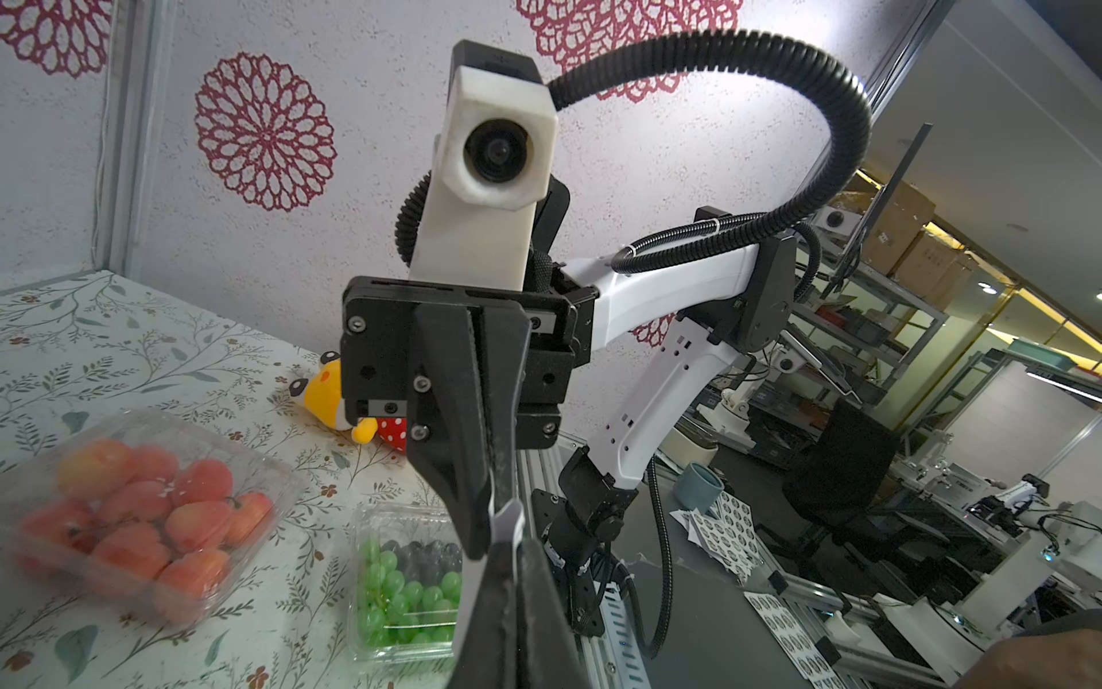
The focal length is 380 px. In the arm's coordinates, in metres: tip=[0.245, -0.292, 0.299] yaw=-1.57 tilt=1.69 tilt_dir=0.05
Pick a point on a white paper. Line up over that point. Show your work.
White paper: pixel (507, 518)
Going straight down, the gripper lands: below the picture
Error right in the picture ≈ -0.006 m
Error up in the picture ≈ 0.008 m
Picture right, in the arm's axes = (cos(yaw), sin(yaw)) = (cos(-1.57), sin(-1.57)) = (0.001, -1.000)
Picture up, in the arm's axes = (-sin(yaw), cos(yaw)) = (1.000, 0.001)
Move = error right × picture right + error up × picture up = -0.006 × (0.001, -1.000) + 0.008 × (1.000, 0.001) = (0.008, 0.006) m
New position = tip + move = (0.245, -0.292) + (0.008, 0.006) = (0.253, -0.286) m
Distance to move = √(0.008² + 0.006²) = 0.010 m
Lined up already (within 0.02 m)? 0.010 < 0.02, so yes
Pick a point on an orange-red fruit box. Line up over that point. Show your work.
Orange-red fruit box: pixel (137, 513)
Going straight down, the gripper lands: below the picture
Error right in the picture ≈ -0.212 m
Error up in the picture ≈ 0.157 m
Picture right, in the arm's axes = (cos(yaw), sin(yaw)) = (cos(-1.57), sin(-1.57)) = (0.001, -1.000)
Picture up, in the arm's axes = (-sin(yaw), cos(yaw)) = (1.000, 0.001)
Move = error right × picture right + error up × picture up = -0.212 × (0.001, -1.000) + 0.157 × (1.000, 0.001) = (0.157, 0.212) m
New position = tip + move = (0.245, -0.292) + (0.157, 0.212) = (0.402, -0.080) m
Distance to move = √(0.157² + 0.212²) = 0.264 m
Lined up already (within 0.02 m)? 0.264 ≥ 0.02, so no
